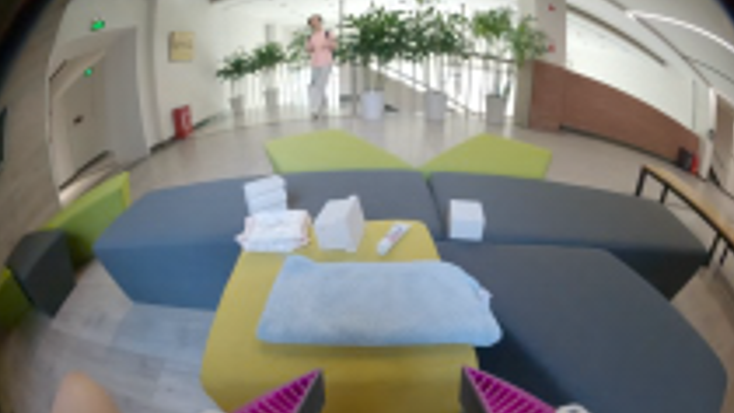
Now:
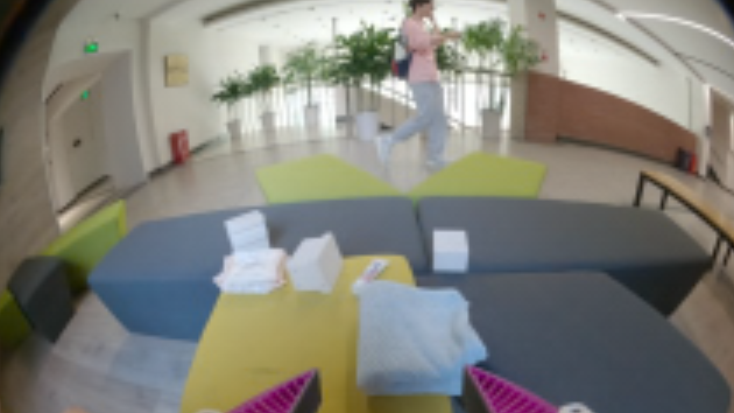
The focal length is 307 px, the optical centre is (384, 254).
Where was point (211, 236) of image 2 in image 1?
[221, 203]
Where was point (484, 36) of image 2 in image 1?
[492, 24]
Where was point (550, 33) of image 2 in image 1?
[559, 25]
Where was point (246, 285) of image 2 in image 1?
[270, 243]
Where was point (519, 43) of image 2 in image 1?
[527, 33]
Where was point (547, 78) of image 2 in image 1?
[553, 68]
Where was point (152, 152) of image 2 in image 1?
[154, 127]
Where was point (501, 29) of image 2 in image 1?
[510, 18]
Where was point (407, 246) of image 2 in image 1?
[424, 214]
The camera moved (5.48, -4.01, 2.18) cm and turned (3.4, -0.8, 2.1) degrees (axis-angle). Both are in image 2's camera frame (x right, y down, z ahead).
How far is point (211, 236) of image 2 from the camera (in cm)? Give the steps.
In image 1: (221, 203)
Lens distortion: too large to triangulate
Depth ≈ 95.6 cm
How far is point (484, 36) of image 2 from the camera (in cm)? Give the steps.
In image 1: (492, 24)
Lens distortion: too large to triangulate
Depth ≈ 321.2 cm
